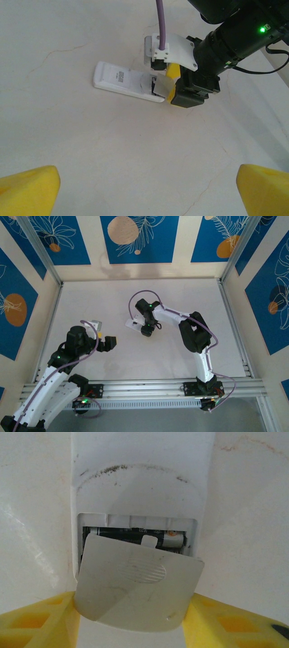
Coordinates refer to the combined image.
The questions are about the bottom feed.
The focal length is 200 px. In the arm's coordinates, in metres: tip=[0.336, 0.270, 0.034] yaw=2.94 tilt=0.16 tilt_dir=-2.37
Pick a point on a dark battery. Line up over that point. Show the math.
Dark battery: at (135, 533)
Going straight down, the gripper lands at: (132, 602)
Gap right in the picture ≈ 0.002 m
Gap up in the picture ≈ 0.034 m
Picture right, in the arm's axes = (cos(yaw), sin(yaw)) = (cos(2.94), sin(2.94)) = (-0.980, 0.200)
Picture up, in the arm's axes = (-sin(yaw), cos(yaw)) = (-0.200, -0.980)
Move = gap right · picture right + gap up · picture up = 0.002 · (-0.980, 0.200) + 0.034 · (-0.200, -0.980) = (-0.009, -0.033) m
Target = tip + move = (0.336, 0.270) + (-0.009, -0.033) = (0.327, 0.237) m
Distance to move = √((-0.009)² + (-0.033)²) = 0.034 m
Lined up to begin with (within 0.02 m)? 0.034 ≥ 0.02, so no
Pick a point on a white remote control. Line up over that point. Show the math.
White remote control: at (140, 473)
Going straight down, the gripper lands at: (132, 602)
Gap right in the picture ≈ 0.003 m
Gap up in the picture ≈ 0.059 m
Picture right, in the arm's axes = (cos(yaw), sin(yaw)) = (cos(2.94), sin(2.94)) = (-0.980, 0.200)
Picture up, in the arm's axes = (-sin(yaw), cos(yaw)) = (-0.200, -0.980)
Move = gap right · picture right + gap up · picture up = 0.003 · (-0.980, 0.200) + 0.059 · (-0.200, -0.980) = (-0.015, -0.057) m
Target = tip + move = (0.336, 0.270) + (-0.015, -0.057) = (0.321, 0.213) m
Distance to move = √((-0.015)² + (-0.057)²) = 0.059 m
Lined up to begin with (within 0.02 m)? 0.059 ≥ 0.02, so no
